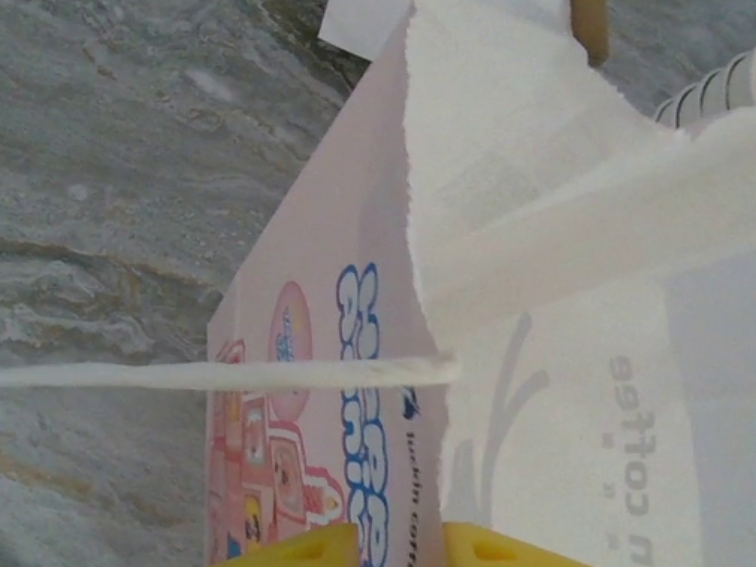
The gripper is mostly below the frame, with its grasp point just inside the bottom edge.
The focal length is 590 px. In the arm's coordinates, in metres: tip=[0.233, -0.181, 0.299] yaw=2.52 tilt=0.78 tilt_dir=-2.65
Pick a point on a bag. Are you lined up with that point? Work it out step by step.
Bag: at (640, 287)
Where the gripper would land, going straight down: (206, 497)
Gap right in the picture ≈ 0.074 m
Gap up in the picture ≈ 0.059 m
Picture right, in the arm's axes = (cos(yaw), sin(yaw)) = (cos(2.52), sin(2.52)) = (-0.813, 0.582)
Picture up, in the arm's axes = (-sin(yaw), cos(yaw)) = (-0.582, -0.813)
Move = gap right × picture right + gap up × picture up = 0.074 × (-0.813, 0.582) + 0.059 × (-0.582, -0.813) = (-0.094, -0.005) m
New position = tip + move = (0.233, -0.181) + (-0.094, -0.005) = (0.139, -0.186) m
Distance to move = √((-0.094)² + (-0.005)²) = 0.094 m
Lined up (within 0.02 m)? 0.094 ≥ 0.02, so no
